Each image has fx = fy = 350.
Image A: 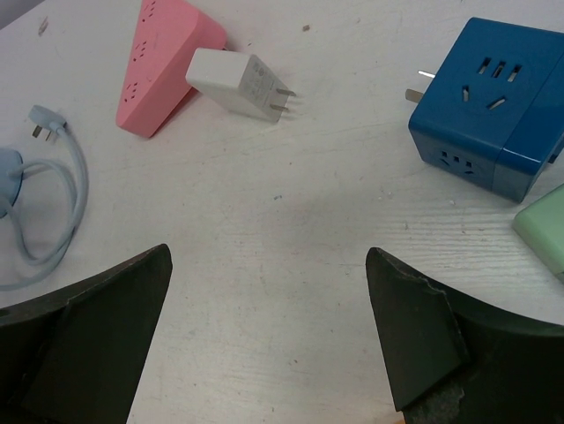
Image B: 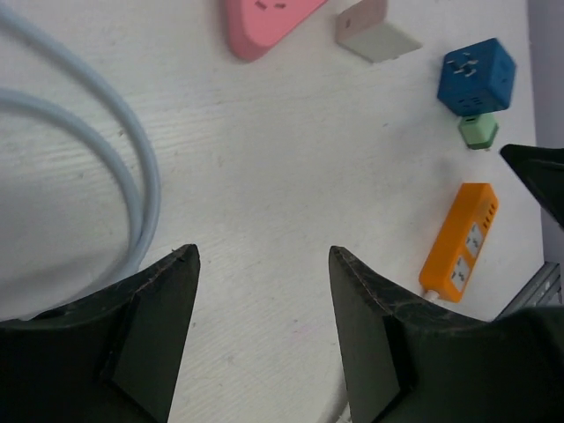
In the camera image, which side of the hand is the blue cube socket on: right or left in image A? Right.
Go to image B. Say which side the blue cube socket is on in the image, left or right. Right.
